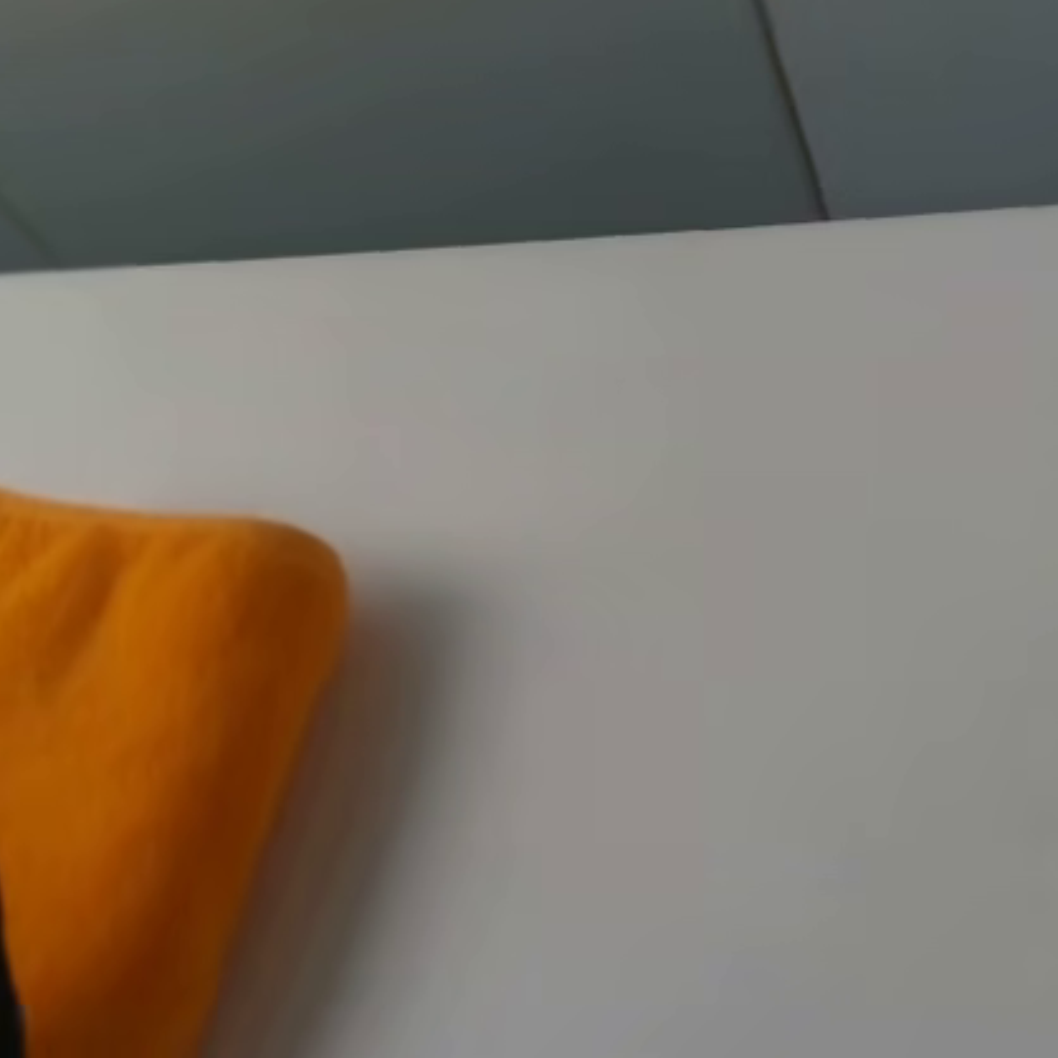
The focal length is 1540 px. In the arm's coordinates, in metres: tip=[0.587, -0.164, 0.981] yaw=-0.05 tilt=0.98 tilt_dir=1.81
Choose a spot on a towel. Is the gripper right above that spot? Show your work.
Towel: at (11, 732)
Where the gripper would land: below the picture
Gap right in the picture ≈ -0.240 m
Gap up in the picture ≈ 0.122 m
Picture right, in the arm's axes = (cos(yaw), sin(yaw)) = (cos(-0.05), sin(-0.05)) = (0.999, -0.050)
Picture up, in the arm's axes = (-sin(yaw), cos(yaw)) = (0.050, 0.999)
Move = gap right * picture right + gap up * picture up = -0.240 * (0.999, -0.050) + 0.122 * (0.050, 0.999) = (-0.234, 0.134) m
Goal = tip + move = (0.587, -0.164) + (-0.234, 0.134) = (0.353, -0.030) m
Length of the move = sqrt((-0.234)^2 + 0.134^2) = 0.270 m
Lined up (within 0.02 m)? 0.270 >= 0.02, so no
